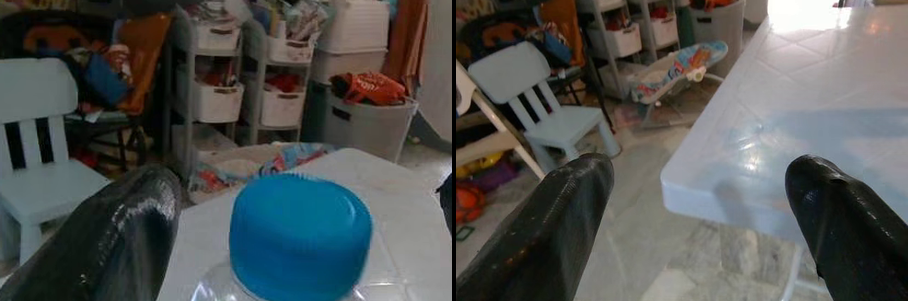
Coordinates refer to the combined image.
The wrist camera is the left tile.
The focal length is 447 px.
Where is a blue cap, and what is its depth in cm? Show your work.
Pixel: (301, 238)
Endpoints: (230, 228), (367, 257)
Size in the image = sqrt((367 - 230)^2 + (257 - 228)^2) = 140 px
Actual size ≈ 2.6 cm
Depth = focal length * actual size / size in the image = 447 * 2.6 / 140 = 8.3 cm
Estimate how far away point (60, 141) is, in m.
1.403
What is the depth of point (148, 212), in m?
0.079
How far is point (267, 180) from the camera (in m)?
0.092
